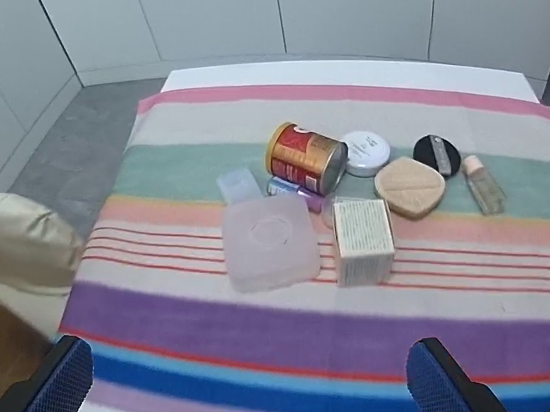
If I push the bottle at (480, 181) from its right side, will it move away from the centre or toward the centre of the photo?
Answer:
toward the centre
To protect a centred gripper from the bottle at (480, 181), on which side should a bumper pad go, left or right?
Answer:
right
